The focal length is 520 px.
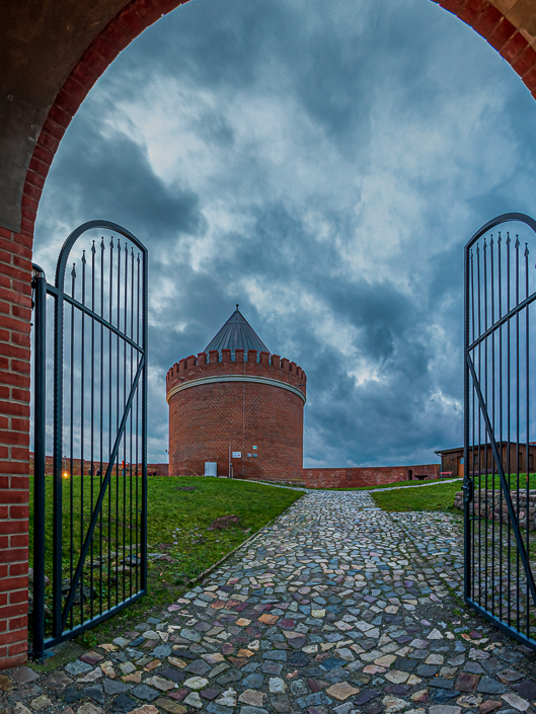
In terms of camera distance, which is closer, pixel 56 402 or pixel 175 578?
pixel 56 402

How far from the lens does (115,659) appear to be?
12.1 ft

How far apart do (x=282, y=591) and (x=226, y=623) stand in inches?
40.5

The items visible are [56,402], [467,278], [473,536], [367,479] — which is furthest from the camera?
[367,479]

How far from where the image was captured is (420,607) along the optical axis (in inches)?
185

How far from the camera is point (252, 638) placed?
13.7ft

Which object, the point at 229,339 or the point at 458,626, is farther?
the point at 229,339

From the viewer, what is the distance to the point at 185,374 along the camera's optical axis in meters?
31.3

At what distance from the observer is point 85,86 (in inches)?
158

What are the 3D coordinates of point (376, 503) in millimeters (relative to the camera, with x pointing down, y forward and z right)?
(3911, 13168, 2875)

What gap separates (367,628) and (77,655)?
2330 millimetres

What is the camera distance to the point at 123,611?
4645mm

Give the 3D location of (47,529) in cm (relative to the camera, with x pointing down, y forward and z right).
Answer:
(222, 665, -278)

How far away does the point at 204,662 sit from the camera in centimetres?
375

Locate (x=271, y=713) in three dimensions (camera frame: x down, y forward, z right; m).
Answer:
(2.28, 3.15, 0.02)

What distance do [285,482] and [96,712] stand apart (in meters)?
23.8

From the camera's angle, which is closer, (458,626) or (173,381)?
(458,626)

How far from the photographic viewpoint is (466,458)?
5.02 meters

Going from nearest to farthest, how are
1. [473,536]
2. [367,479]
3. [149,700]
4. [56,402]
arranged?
1. [149,700]
2. [56,402]
3. [473,536]
4. [367,479]

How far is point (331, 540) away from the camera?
26.4 feet

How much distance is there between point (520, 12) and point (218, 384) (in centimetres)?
2733

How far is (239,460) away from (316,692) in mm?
26072

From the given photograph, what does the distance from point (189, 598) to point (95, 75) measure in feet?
15.2
